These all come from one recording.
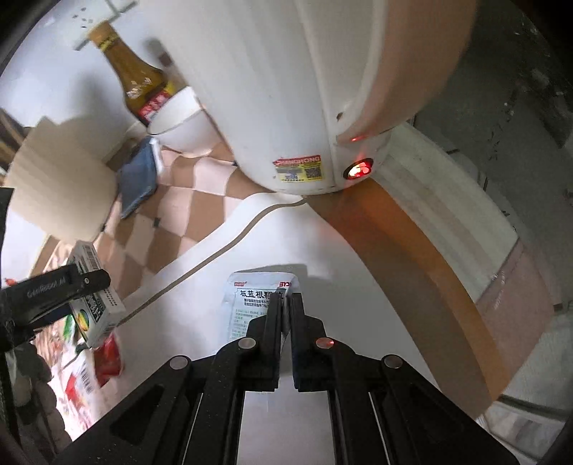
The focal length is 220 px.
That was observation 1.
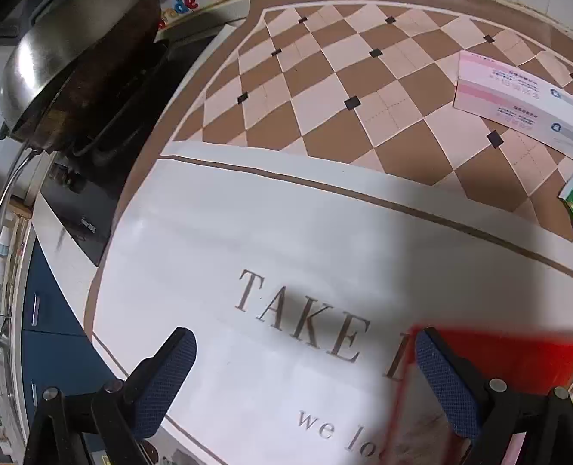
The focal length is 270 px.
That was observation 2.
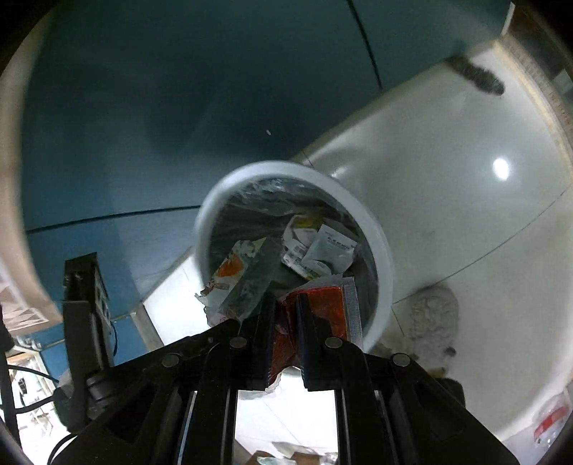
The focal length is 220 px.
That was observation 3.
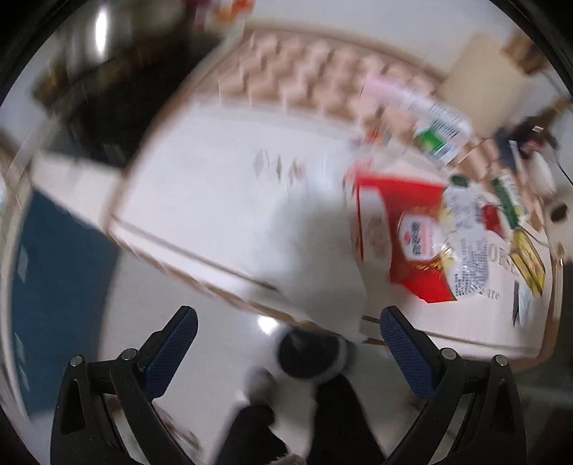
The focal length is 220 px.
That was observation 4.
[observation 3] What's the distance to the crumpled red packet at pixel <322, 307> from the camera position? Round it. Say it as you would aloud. twelve centimetres
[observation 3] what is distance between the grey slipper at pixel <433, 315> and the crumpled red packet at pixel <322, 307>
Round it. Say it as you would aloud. thirty-two centimetres
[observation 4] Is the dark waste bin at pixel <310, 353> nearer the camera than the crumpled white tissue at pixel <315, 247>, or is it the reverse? the crumpled white tissue
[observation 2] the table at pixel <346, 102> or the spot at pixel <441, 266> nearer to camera the spot at pixel <441, 266>
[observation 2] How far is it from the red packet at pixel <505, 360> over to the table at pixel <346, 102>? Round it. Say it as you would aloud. twenty-four centimetres
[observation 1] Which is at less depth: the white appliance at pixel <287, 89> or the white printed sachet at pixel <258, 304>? the white appliance
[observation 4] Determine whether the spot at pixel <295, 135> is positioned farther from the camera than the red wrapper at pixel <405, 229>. yes
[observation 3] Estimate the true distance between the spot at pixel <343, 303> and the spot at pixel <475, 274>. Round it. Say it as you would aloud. thirty-two centimetres
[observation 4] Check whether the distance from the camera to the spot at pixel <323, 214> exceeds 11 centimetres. yes
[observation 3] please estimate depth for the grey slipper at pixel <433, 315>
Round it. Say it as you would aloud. thirty-one centimetres
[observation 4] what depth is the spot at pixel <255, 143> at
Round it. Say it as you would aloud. twenty-nine centimetres
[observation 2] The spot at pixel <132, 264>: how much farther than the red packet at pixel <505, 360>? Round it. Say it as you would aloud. fourteen centimetres
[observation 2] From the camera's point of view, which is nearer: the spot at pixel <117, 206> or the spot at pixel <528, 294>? the spot at pixel <528, 294>
